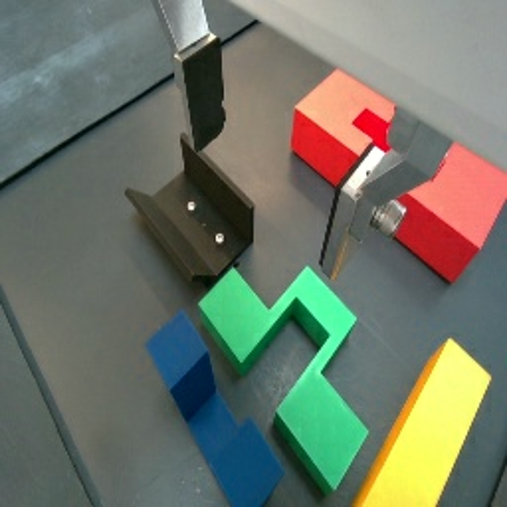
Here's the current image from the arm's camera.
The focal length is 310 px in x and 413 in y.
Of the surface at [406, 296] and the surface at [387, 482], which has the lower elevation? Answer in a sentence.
The one that's lower is the surface at [406, 296].

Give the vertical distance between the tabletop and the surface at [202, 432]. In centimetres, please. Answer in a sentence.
Measured up from the tabletop, the surface at [202, 432] is at 3.6 cm.

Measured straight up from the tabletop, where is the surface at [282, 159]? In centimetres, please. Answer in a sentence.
Relative to the tabletop, the height of the surface at [282, 159] is 0.0 cm.

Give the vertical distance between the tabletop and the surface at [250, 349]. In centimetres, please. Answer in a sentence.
Measured up from the tabletop, the surface at [250, 349] is at 3.0 cm.

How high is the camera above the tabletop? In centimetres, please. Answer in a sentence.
The camera is 28.9 cm above the tabletop.

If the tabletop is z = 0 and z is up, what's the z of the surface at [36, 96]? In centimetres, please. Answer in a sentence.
Measured up from the tabletop, the surface at [36, 96] is at 4.2 cm.

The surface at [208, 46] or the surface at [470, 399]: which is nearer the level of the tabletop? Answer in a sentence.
Of the surface at [208, 46] and the surface at [470, 399], the surface at [470, 399] is lower.

